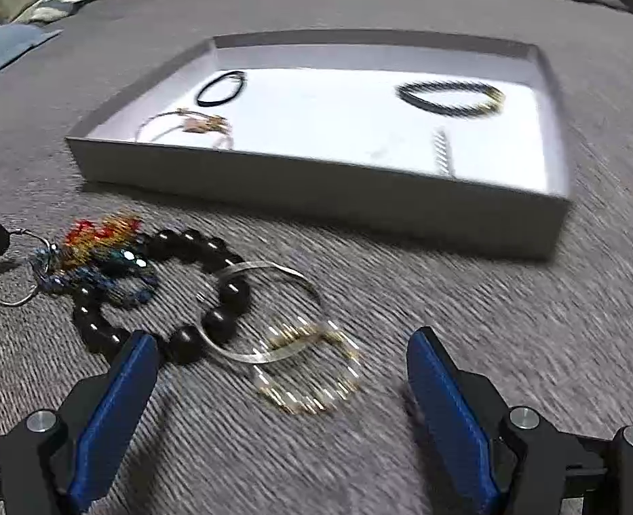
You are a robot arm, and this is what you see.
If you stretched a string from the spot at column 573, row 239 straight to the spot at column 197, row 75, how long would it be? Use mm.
~330 millimeters

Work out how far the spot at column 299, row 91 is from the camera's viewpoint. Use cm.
~30.8 centimeters

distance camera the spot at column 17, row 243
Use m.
~0.216 meters

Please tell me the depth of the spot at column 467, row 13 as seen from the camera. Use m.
~0.426 meters

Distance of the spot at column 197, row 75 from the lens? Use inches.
~13.6 inches

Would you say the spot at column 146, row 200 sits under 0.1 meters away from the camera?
nope

